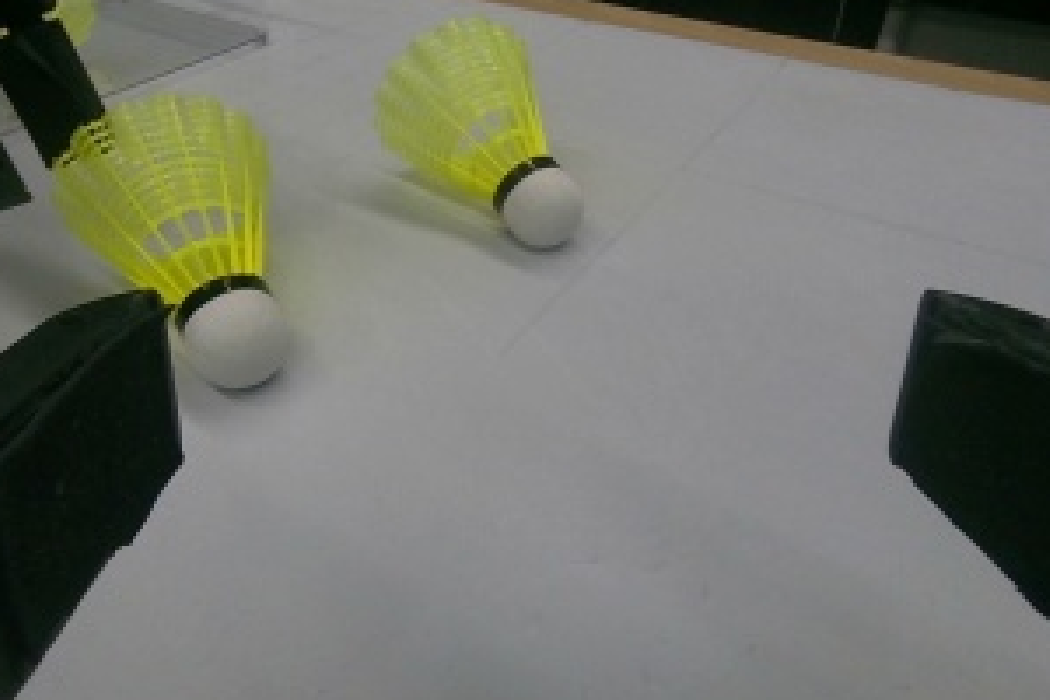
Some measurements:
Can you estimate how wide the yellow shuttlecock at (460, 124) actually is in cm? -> approx. 4.6 cm
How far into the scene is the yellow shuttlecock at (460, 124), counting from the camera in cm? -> approx. 25.6 cm
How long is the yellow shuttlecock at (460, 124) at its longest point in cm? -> approx. 6.8 cm
